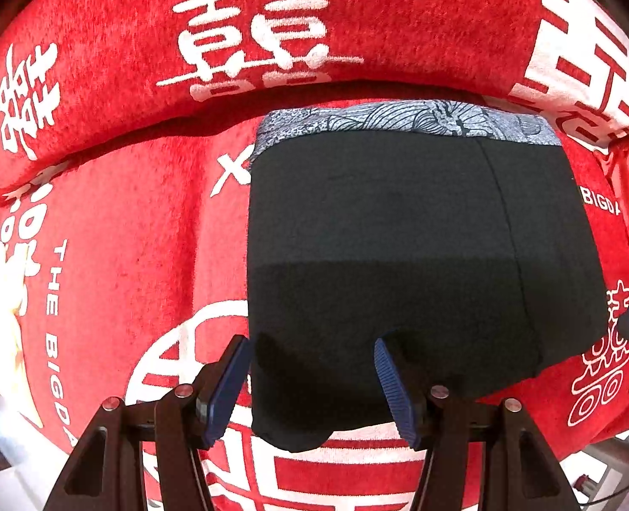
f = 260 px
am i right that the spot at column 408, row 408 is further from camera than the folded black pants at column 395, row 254 No.
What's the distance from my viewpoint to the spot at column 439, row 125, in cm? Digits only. 14.9
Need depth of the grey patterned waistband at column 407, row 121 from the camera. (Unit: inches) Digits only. 5.8
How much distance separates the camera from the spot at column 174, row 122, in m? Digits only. 0.274
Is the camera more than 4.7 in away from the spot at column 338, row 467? Yes.
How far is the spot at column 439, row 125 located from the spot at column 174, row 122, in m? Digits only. 0.306
